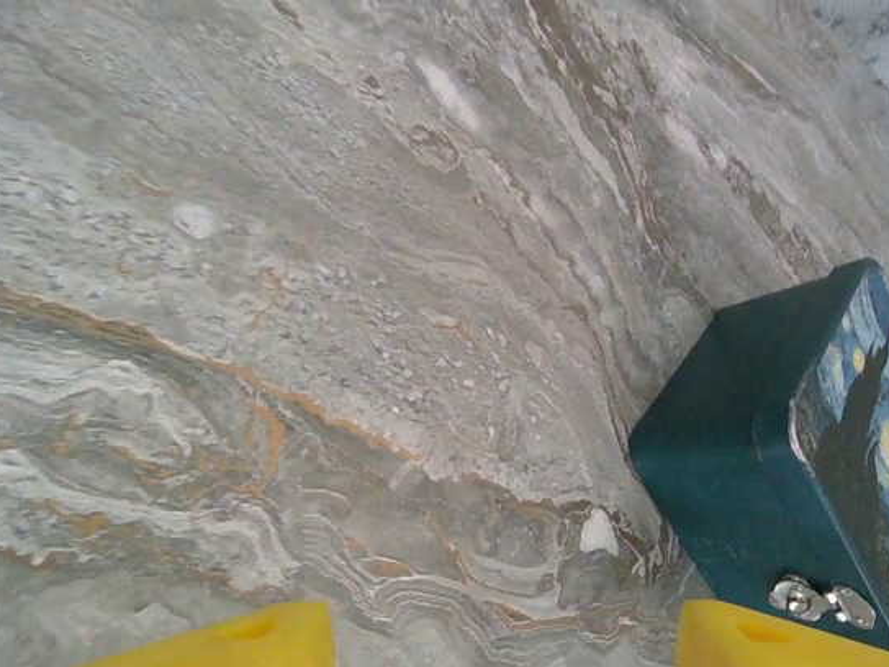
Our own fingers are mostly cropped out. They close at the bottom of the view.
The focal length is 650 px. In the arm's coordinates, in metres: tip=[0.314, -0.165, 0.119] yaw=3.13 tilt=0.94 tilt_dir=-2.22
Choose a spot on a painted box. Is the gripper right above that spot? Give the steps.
Painted box: pixel (799, 454)
Where the gripper would land: (259, 602)
Gap right in the image: about 0.150 m
Gap up in the image: about 0.046 m
Image right, in the arm's axes = (cos(yaw), sin(yaw)) = (cos(3.13), sin(3.13)) = (-1.000, 0.012)
Image up, in the arm's axes = (-sin(yaw), cos(yaw)) = (-0.012, -1.000)
Move = gap right * image right + gap up * image up = 0.150 * (-1.000, 0.012) + 0.046 * (-0.012, -1.000) = (-0.151, -0.044) m
New position = tip + move = (0.314, -0.165) + (-0.151, -0.044) = (0.163, -0.209) m
Length of the move = sqrt((-0.151)^2 + (-0.044)^2) = 0.157 m
Lined up (within 0.02 m)? 0.157 >= 0.02, so no
